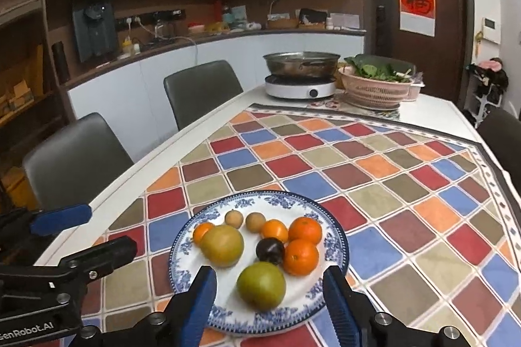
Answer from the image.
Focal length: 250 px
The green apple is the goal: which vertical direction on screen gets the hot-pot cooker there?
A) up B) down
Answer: B
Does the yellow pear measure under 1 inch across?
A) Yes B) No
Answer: B
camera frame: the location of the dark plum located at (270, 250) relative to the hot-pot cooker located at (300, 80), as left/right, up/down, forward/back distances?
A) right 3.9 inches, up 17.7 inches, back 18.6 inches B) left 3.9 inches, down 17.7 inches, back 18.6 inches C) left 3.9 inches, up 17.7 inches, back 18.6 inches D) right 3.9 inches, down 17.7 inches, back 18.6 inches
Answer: B
